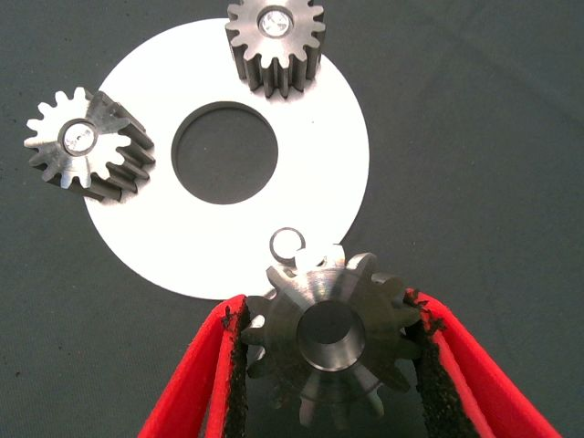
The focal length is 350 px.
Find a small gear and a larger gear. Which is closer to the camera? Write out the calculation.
Small gear: at (89, 143), depth ≈ 14.6 cm
Larger gear: at (333, 370), depth ≈ 7.7 cm
Depths: 7.7 < 14.6
Closer: larger gear
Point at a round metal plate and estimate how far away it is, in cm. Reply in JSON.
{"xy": [197, 248], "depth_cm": 16.8}
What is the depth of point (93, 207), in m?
0.17
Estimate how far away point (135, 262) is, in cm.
16.5
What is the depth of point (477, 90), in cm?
19.2
